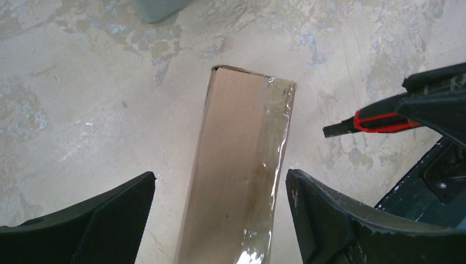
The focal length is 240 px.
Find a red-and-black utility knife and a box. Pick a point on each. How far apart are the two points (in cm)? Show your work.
Red-and-black utility knife: pixel (377, 118), depth ≈ 20.2 cm
Box: pixel (227, 225), depth ≈ 16.1 cm
Gap in the image plane ≈ 14.9 cm
Depth gap = 20.2 - 16.1 = 4.1 cm
Distance = √(gap in the image plane² + depth gap²) = √(14.9² + 4.1²) = 15.5 cm
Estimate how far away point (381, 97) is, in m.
0.396
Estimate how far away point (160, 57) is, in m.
0.337
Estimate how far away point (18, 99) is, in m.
0.304
